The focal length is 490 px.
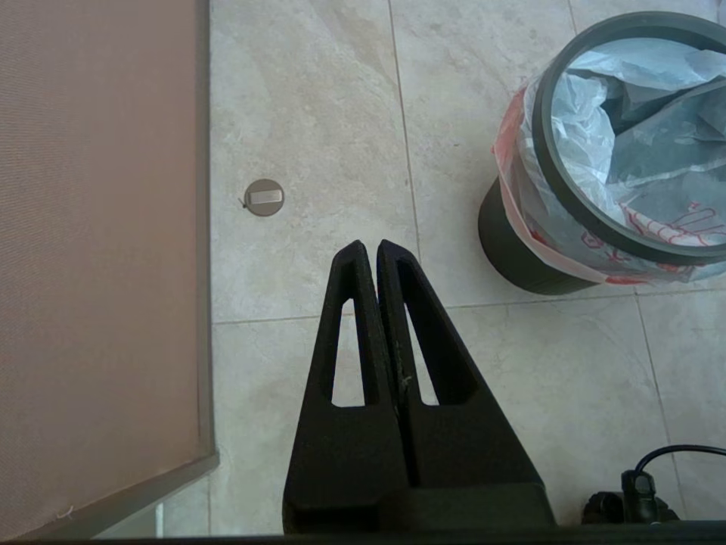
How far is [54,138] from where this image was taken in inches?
14.64

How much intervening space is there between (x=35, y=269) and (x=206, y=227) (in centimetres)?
35.4

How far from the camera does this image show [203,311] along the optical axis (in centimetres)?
63.3

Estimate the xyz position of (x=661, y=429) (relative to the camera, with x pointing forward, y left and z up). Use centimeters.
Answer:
(67.3, -39.7, -21.0)

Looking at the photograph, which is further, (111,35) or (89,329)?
(111,35)

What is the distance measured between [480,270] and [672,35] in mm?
339

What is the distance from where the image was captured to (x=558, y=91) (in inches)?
18.92

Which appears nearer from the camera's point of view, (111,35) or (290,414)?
(111,35)

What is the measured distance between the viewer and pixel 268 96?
774 millimetres

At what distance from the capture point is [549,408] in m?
0.666

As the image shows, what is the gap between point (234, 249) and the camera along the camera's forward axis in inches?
27.45

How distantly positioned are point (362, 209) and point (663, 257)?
1.295 ft

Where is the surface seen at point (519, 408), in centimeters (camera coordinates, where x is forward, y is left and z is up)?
(66.3, -20.7, -18.1)

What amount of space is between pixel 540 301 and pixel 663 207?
22.3 centimetres

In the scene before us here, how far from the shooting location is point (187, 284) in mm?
578

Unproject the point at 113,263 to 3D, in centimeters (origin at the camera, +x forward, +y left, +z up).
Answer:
(40.2, 21.2, 0.7)

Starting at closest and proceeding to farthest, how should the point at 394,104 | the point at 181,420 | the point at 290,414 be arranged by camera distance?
the point at 181,420, the point at 290,414, the point at 394,104

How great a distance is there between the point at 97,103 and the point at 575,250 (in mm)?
460

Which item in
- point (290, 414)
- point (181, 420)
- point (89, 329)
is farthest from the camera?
point (290, 414)

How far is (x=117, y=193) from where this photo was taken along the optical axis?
422 millimetres

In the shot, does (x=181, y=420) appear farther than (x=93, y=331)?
Yes

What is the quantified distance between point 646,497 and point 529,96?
0.418 metres

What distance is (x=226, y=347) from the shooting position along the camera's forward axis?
66.3 cm
